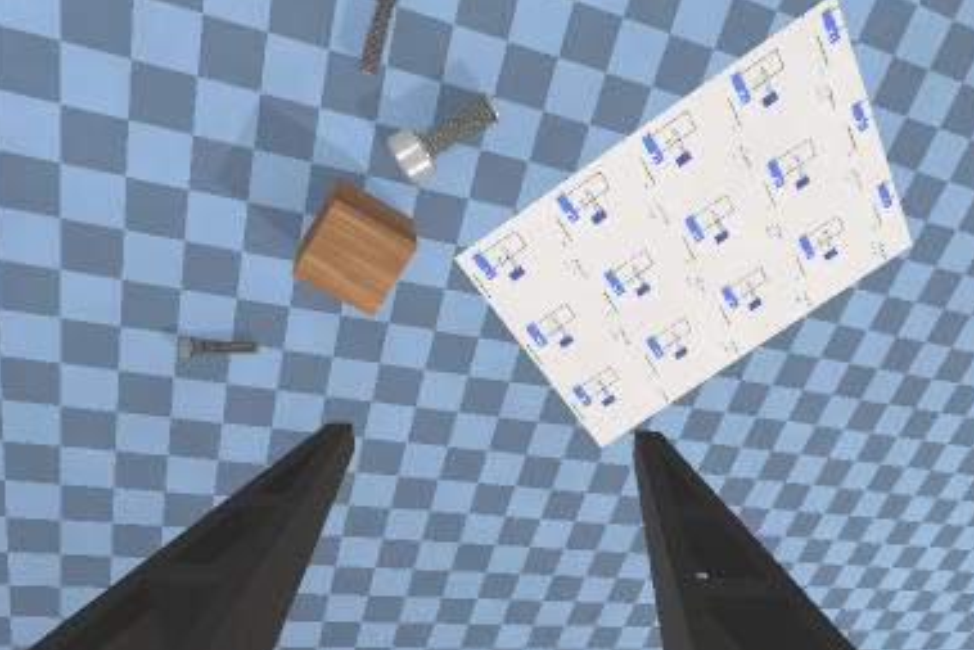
Question: If I'm looking through this camera, how far away is the sheet of paper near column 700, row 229 (inches)? Digits only.
Answer: 18.9

Question: If I'm looking through this camera, how far away is the block (inches)? Digits only.
Answer: 14.9

Question: If I'm looking through this camera, how far away is the bolt near column 425, row 150 (inches)? Digits only.
Answer: 15.3

